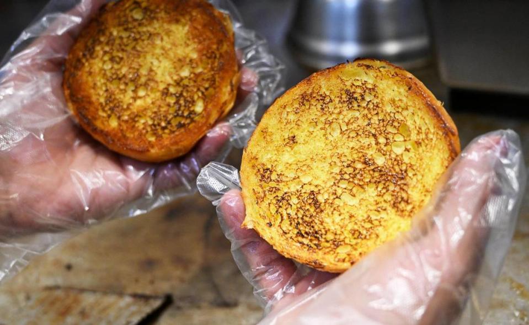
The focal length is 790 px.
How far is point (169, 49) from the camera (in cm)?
45.1
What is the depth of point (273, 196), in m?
0.38
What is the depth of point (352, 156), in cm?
36.5
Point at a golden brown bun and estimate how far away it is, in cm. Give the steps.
Location: (345, 163)
Endpoints: (262, 236), (427, 90)
Size in the image = sqrt((427 - 262)^2 + (236 - 90)^2) = 220 px
True size ≈ 10.3 cm
Depth = focal length * true size / size in the image = 790 * 10.3 / 220 = 37.0 cm
